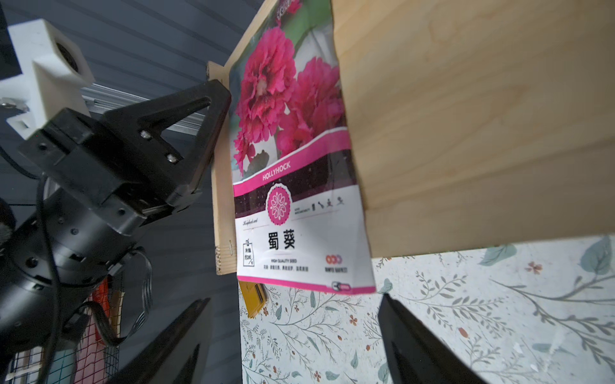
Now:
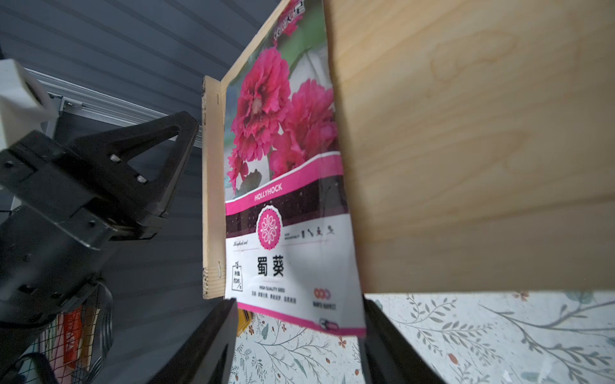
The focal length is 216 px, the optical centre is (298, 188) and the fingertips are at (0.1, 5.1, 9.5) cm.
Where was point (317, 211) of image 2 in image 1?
[326, 184]
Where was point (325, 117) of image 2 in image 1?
[332, 94]
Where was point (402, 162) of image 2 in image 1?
[403, 127]
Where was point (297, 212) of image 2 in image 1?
[306, 187]
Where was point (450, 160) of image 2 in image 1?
[449, 121]
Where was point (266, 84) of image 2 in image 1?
[271, 65]
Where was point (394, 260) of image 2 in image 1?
[397, 224]
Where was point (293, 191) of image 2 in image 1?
[301, 168]
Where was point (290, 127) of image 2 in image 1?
[297, 106]
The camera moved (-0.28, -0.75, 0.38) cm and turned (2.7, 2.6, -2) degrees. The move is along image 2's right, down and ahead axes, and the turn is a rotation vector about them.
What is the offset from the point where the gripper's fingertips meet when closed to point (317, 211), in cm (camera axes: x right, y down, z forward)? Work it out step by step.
In image 1: (326, 184)
Lens distortion: small
With the camera's turn undone = (326, 184) rotated by (-2.7, -2.6, 2) degrees = (316, 195)
Disparity in y = 195 - 211 = -16 px
Pixels from centre = 195 - 188 = 7 px
Depth = (focal length * move down - pixels from centre * move ahead) / disparity = (216 * (-0.75) - 7 * 0.38) / (-16) = (-162 - 2.66) / (-16) = -164.66 / (-16) = 10.3 cm
Right of the camera = (x - centre x) * depth / focal length = (317 - 298) * 10.3 / 216 = 0.9 cm
Down from the camera = (y - centre y) * depth / focal length = (211 - 188) * 10.3 / 216 = 1.1 cm
From the fingertips = (right, down, depth) - fingertips = (0.9, 1.1, 10.3) - (0.1, 5.1, 9.5) = (0.8, -4.0, 0.8) cm
Would the fingertips close on that exact spot? no
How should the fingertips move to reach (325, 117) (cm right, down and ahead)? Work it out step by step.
In image 1: (332, 94)
Lens distortion: small, but non-square pixels can throw off triangulation
Depth ≈ 10.9 cm
Right of the camera ≈ 1.4 cm
Down from the camera ≈ -3.3 cm
From the fingertips = (right, down, depth) - fingertips = (1.4, -3.3, 10.9) - (0.1, 5.1, 9.5) = (1.3, -8.4, 1.4) cm
Would the fingertips close on that exact spot? no
